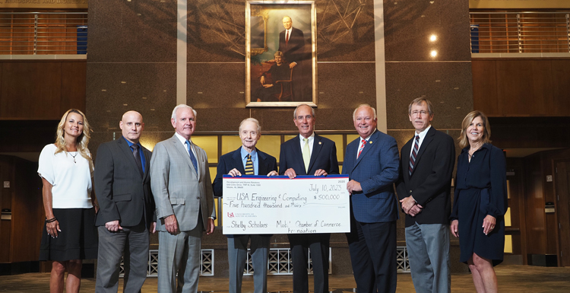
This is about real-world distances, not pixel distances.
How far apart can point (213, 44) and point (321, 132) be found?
237 cm

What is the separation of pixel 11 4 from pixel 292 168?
29.9ft

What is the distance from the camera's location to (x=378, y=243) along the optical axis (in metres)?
3.66

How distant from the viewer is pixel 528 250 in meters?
10.5

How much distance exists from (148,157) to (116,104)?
3.89 meters

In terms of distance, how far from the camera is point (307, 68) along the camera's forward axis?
7.60m

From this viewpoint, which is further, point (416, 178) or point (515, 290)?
point (515, 290)

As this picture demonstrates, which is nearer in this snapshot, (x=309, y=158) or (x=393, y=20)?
(x=309, y=158)

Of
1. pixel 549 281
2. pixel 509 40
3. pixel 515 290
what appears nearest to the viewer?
pixel 515 290

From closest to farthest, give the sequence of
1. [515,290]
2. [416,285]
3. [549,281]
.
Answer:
[416,285] → [515,290] → [549,281]

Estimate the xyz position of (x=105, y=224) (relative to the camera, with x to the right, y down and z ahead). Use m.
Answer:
(-1.47, 0.64, 3.62)

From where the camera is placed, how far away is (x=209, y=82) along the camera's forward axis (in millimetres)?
7535

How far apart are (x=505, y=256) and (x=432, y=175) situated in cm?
839

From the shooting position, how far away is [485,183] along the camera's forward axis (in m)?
3.52

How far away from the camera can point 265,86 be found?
7.55 metres

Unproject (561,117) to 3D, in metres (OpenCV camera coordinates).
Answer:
(5.45, -0.57, 8.74)

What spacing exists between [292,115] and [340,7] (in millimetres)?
2080

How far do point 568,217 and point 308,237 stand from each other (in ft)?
27.7

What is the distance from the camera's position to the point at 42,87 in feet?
27.2

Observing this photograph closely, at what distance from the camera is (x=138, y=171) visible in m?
3.74

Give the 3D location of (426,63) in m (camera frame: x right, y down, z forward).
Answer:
(2.45, -1.43, 7.66)

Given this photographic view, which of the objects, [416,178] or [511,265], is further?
[511,265]

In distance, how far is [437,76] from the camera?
7.64m
